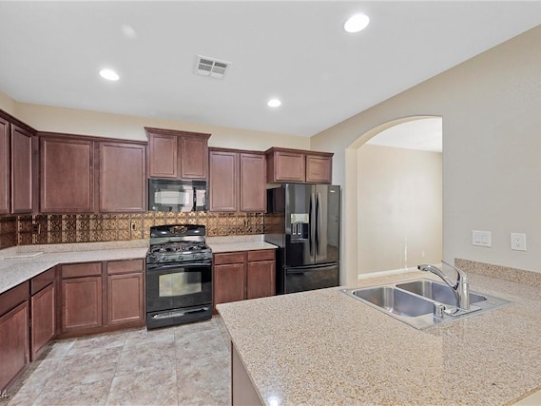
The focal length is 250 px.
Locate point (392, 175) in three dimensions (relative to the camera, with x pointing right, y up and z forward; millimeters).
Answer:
(2486, 565, 5367)

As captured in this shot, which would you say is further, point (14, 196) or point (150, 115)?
point (150, 115)

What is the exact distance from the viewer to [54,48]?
196 centimetres

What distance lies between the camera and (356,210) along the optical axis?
3857 millimetres

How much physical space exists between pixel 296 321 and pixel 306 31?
1.93 m

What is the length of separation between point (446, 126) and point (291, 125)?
2115mm

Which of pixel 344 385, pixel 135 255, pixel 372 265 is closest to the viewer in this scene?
pixel 344 385

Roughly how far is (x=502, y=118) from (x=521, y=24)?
620mm

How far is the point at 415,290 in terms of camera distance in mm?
1998

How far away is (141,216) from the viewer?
3.45m

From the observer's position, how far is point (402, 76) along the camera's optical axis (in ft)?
8.24

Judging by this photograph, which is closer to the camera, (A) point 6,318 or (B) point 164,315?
(A) point 6,318

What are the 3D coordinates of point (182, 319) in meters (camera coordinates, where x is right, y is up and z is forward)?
(-1.08, -1.41, 3.04)

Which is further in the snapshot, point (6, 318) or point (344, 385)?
point (6, 318)

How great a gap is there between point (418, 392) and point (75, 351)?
121 inches

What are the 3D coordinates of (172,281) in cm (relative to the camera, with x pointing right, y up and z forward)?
(-119, -95, 302)

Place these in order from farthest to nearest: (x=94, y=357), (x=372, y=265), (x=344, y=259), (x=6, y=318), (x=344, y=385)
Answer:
(x=372, y=265) → (x=344, y=259) → (x=94, y=357) → (x=6, y=318) → (x=344, y=385)

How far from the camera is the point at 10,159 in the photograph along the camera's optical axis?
233cm

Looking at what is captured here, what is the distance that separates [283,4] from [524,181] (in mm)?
2075

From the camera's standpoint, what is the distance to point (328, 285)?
3.69 metres

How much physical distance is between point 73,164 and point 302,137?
11.3 ft

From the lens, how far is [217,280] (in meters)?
3.28

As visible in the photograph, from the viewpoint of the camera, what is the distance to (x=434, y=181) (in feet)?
19.1
